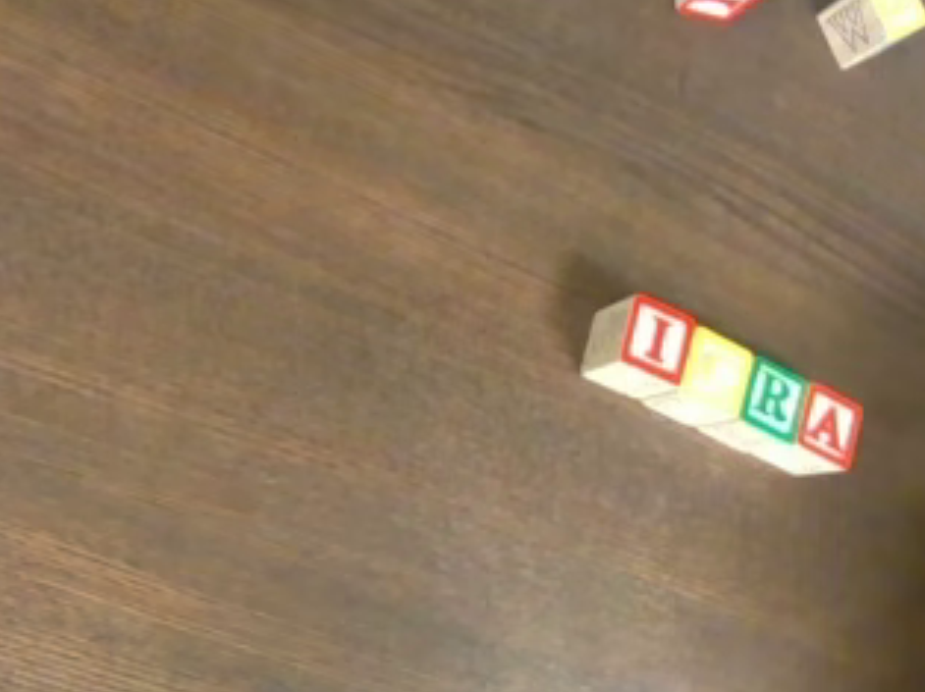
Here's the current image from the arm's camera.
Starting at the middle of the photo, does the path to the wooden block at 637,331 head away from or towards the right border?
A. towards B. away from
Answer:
A
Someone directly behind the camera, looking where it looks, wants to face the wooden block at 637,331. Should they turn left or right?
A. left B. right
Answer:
B
